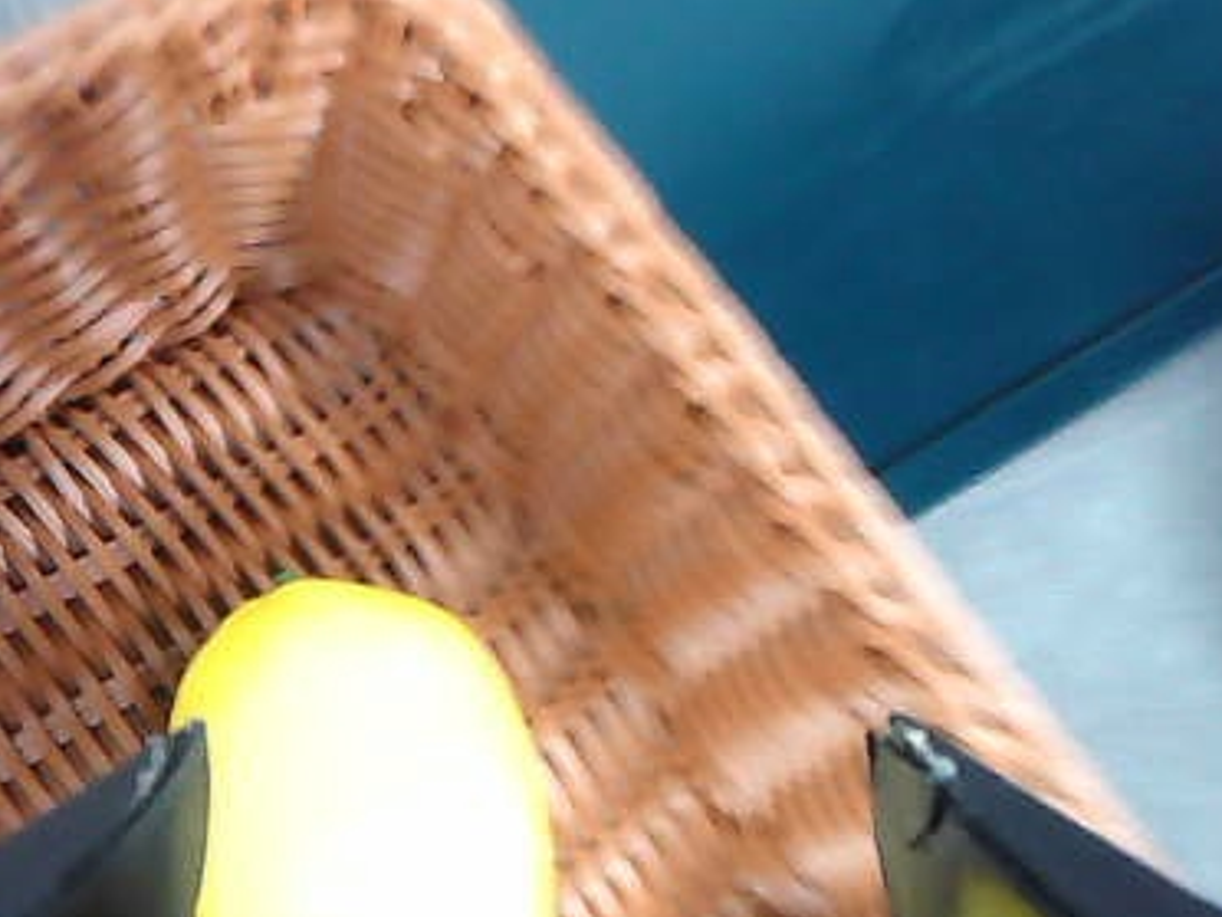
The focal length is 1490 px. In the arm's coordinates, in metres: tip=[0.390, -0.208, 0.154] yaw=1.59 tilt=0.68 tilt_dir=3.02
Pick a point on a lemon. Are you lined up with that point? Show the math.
Lemon: at (372, 747)
Spot straight below the gripper: (465, 859)
Offset right in the picture: about -0.016 m
Offset up in the picture: about 0.012 m
Picture right, in the arm's axes = (cos(yaw), sin(yaw)) = (cos(1.59), sin(1.59)) = (-0.019, 1.000)
Picture up, in the arm's axes = (-sin(yaw), cos(yaw)) = (-1.000, -0.019)
Move = offset right * picture right + offset up * picture up = -0.016 * (-0.019, 1.000) + 0.012 * (-1.000, -0.019) = (-0.012, -0.016) m
Target = tip + move = (0.390, -0.208) + (-0.012, -0.016) = (0.378, -0.224) m
Distance to move = sqrt((-0.012)^2 + (-0.016)^2) = 0.02000 m
Lined up (within 0.02 m)? 0.02000 >= 0.02, so no
